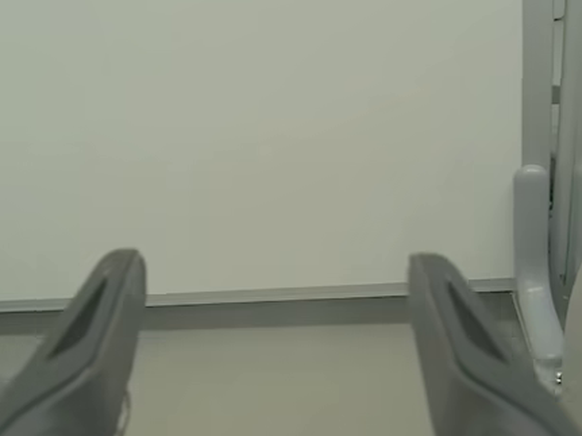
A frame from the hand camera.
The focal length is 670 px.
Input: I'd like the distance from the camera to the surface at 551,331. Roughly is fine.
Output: 0.77 m
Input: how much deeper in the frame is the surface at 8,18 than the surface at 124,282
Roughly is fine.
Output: 0.70 m
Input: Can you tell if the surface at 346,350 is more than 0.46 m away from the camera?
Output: yes
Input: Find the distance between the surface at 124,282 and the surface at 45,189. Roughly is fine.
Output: 0.86 m
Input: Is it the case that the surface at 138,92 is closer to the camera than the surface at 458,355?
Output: no
